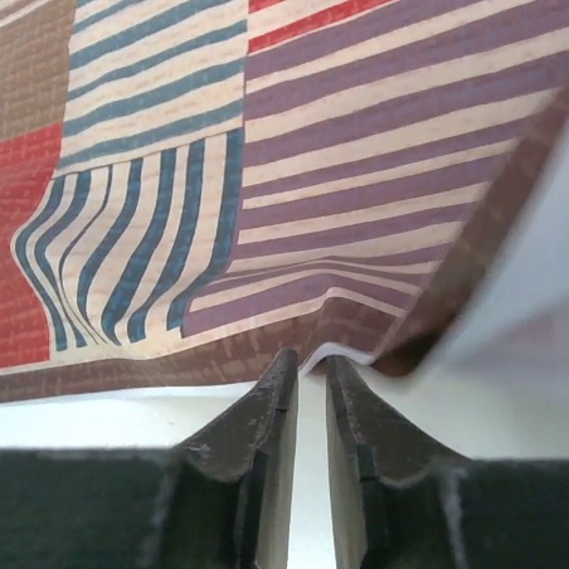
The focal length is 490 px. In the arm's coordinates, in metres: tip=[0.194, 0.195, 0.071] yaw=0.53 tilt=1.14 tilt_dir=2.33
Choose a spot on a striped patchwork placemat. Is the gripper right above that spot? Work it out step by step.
Striped patchwork placemat: pixel (170, 191)
Where the gripper would land: (376, 368)
Error right in the image ≈ -0.120 m
Error up in the image ≈ 0.103 m
Image right, in the arm's axes = (cos(yaw), sin(yaw)) = (cos(0.53), sin(0.53)) = (0.863, 0.506)
Image up, in the arm's axes = (-sin(yaw), cos(yaw)) = (-0.506, 0.863)
Move = error right * image right + error up * image up = -0.120 * (0.863, 0.506) + 0.103 * (-0.506, 0.863) = (-0.156, 0.028) m
Target = tip + move = (0.194, 0.195) + (-0.156, 0.028) = (0.038, 0.223) m
Distance to move = sqrt((-0.156)^2 + 0.028^2) = 0.158 m
Lined up (within 0.02 m)? 0.158 >= 0.02, so no
